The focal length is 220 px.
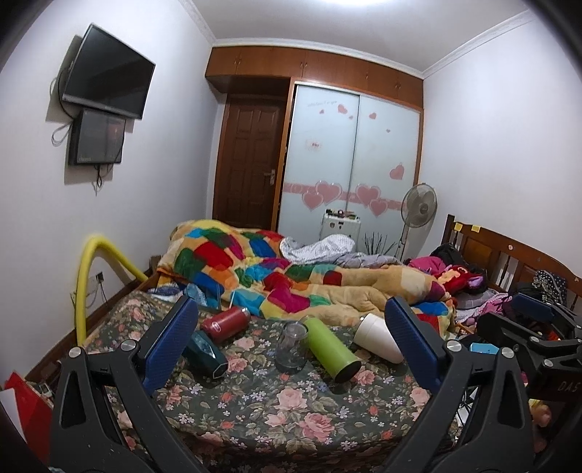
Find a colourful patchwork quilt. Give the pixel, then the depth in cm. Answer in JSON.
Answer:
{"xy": [276, 277], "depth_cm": 91.5}

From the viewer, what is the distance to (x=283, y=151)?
221.6cm

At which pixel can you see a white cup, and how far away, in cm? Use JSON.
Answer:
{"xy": [377, 338], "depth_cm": 43.8}

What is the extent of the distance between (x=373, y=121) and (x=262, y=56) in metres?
1.451

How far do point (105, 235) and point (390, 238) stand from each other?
8.858 feet

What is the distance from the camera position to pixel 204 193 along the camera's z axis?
9.492 feet

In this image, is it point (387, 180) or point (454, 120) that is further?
point (387, 180)

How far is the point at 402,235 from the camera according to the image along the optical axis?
81.71 inches

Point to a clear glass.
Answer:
[291,346]

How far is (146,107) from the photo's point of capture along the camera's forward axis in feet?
3.991

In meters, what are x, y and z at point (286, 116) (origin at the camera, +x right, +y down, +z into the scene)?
(-0.051, -1.237, 2.115)

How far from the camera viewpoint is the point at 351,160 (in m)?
2.250

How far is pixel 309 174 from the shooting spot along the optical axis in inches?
90.98

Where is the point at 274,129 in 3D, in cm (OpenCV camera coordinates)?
(-23.0, -139.6, 275.5)

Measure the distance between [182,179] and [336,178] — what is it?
5.444 ft

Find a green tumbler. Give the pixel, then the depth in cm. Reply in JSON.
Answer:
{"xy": [333, 349], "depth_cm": 40.9}

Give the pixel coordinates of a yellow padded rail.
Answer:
(82, 276)

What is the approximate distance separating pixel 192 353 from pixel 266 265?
2.392ft

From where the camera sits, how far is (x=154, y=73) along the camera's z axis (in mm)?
1140

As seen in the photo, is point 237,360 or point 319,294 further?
point 319,294

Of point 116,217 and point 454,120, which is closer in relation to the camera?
point 116,217

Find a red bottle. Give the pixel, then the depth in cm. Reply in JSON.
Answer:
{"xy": [226, 323], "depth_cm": 46.3}

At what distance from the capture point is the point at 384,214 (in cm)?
236.2
